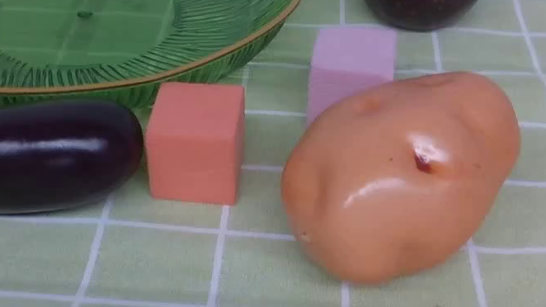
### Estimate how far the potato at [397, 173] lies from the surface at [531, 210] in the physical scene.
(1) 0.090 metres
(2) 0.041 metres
(1)

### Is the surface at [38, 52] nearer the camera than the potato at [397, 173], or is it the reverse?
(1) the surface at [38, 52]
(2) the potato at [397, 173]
(2)

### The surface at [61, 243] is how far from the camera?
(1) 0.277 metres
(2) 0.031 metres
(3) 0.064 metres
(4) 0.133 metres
(1)

